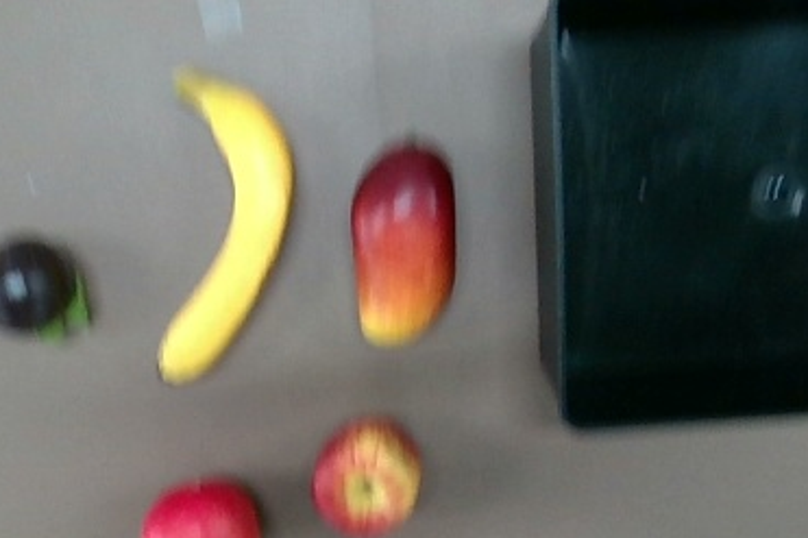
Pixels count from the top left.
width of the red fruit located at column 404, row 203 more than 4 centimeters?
yes

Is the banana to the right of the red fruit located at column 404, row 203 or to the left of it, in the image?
left

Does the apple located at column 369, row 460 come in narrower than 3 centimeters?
no

